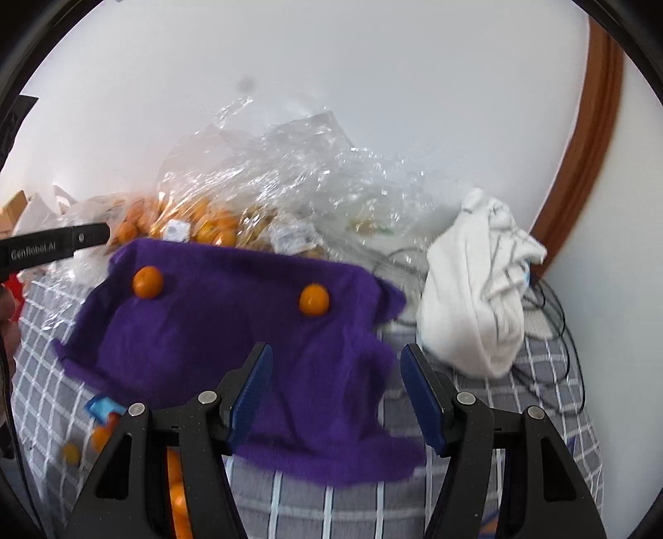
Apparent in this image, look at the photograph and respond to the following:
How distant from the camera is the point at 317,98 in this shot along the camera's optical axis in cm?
28.5

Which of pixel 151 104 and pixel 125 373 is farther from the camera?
pixel 151 104

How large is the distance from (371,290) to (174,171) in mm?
338

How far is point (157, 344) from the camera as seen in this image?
0.221 meters

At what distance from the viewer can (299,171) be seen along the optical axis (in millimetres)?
321

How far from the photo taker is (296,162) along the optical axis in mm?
322

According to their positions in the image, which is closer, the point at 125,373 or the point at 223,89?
the point at 125,373

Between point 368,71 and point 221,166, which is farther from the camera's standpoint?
point 221,166

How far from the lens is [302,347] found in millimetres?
244

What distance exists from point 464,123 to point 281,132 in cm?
26.9

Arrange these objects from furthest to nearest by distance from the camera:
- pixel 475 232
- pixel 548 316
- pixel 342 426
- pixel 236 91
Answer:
pixel 548 316
pixel 236 91
pixel 475 232
pixel 342 426

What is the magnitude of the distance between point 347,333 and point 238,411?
0.557 ft

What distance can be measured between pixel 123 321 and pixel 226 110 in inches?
12.67

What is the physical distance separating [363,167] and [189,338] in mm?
287

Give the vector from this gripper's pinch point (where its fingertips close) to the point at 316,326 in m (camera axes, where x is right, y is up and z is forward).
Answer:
(-0.021, -0.009, 0.132)

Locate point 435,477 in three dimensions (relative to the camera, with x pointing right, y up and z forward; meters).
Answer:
(0.086, -0.169, 0.161)

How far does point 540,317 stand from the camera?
12.14 inches

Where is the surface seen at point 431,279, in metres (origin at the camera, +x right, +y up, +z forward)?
(0.108, 0.003, 0.279)

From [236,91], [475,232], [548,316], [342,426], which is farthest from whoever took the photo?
[548,316]

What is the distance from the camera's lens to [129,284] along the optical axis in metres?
0.257

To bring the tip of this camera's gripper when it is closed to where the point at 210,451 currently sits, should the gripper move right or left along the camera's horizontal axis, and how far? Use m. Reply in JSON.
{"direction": "left", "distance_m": 0.034}

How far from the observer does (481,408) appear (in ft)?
0.218

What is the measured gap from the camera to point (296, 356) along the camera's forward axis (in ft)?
0.776

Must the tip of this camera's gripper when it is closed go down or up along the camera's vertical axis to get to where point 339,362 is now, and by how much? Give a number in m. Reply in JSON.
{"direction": "down", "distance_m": 0.039}

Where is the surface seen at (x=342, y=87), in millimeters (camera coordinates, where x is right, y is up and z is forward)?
(8, 264, 273)

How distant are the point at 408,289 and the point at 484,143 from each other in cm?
26.8

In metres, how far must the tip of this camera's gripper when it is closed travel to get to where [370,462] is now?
0.095
